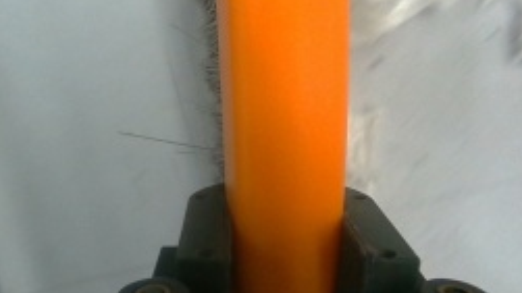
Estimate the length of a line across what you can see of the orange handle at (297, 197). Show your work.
Physical size ≈ 2.2 cm
Opposite edges: (229, 197), (342, 197)
Size in the image = 342 − 229 = 113 px
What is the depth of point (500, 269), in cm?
15.5
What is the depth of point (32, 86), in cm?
15.9
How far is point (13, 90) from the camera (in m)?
0.159
